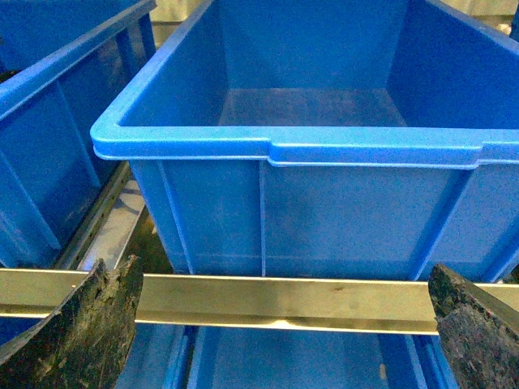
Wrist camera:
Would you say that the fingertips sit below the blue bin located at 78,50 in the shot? Yes.
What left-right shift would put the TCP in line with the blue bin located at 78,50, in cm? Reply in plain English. Measured left/right from the fingertips, the blue bin located at 78,50 sits 21.0 cm to the left.
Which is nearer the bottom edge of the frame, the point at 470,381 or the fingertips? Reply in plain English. The point at 470,381 is closer to the bottom edge than the fingertips.
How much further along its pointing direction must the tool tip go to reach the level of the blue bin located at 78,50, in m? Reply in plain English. In the pointing direction, the distance still to close between the jaws and the blue bin located at 78,50 is 0.311 m.
